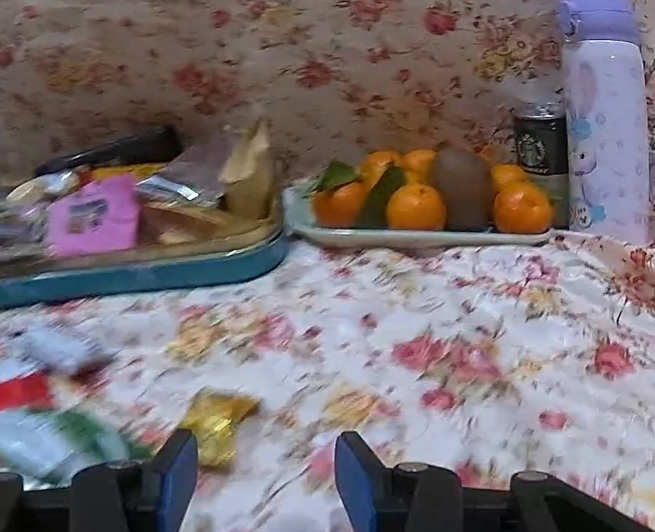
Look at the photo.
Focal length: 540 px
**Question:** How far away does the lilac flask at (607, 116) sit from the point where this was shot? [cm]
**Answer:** The camera is 34 centimetres from the lilac flask at (607, 116).

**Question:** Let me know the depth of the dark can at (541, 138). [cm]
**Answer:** Estimated at 40 centimetres.

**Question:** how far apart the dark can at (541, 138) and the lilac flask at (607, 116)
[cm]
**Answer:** Estimated: 7 centimetres.

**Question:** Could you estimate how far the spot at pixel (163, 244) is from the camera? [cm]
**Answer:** Roughly 34 centimetres.

